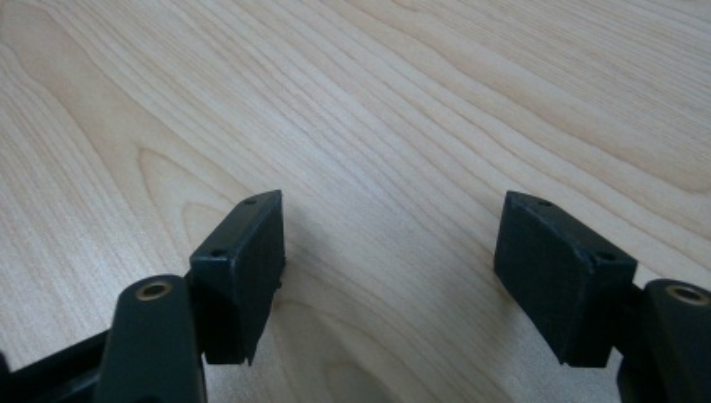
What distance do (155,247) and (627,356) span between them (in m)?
0.120

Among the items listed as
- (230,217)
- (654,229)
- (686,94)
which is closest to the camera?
(230,217)

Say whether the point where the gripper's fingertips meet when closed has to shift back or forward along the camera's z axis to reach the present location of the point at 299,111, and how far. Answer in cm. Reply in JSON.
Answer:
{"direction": "forward", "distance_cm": 2.6}

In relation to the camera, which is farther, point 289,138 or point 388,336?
point 289,138

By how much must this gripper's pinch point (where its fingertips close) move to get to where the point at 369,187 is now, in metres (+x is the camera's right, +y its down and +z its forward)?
(-0.004, -0.011, 0.009)

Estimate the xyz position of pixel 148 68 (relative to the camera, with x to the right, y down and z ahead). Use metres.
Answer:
(-0.086, -0.056, 0.151)

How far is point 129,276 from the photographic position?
0.107 metres

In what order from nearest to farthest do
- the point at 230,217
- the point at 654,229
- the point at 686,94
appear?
the point at 230,217 → the point at 654,229 → the point at 686,94

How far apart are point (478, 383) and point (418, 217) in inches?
1.92

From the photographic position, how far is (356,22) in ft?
0.539

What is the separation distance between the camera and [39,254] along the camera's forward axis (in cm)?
11.1

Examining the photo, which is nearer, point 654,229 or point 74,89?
point 654,229

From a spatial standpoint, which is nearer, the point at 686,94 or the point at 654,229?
the point at 654,229

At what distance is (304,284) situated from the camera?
0.346 feet

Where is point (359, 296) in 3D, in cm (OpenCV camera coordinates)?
(0.1, 2.7, 10.4)

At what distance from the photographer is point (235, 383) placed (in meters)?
0.093

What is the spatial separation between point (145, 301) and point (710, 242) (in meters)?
0.152

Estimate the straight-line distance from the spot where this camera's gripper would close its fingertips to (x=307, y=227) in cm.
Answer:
2.4

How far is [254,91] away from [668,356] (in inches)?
5.54

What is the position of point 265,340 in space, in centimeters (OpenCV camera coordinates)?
(-2.4, 3.8, 9.9)

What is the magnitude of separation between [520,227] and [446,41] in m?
0.106

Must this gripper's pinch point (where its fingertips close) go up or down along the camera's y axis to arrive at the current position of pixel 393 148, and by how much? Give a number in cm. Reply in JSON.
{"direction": "up", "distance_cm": 2.5}

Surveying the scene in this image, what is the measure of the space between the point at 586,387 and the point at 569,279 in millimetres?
43

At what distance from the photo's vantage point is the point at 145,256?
11.0 cm

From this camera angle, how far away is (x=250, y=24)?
0.165 metres

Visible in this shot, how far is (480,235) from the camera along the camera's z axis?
11.2cm

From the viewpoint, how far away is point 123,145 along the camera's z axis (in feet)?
0.430
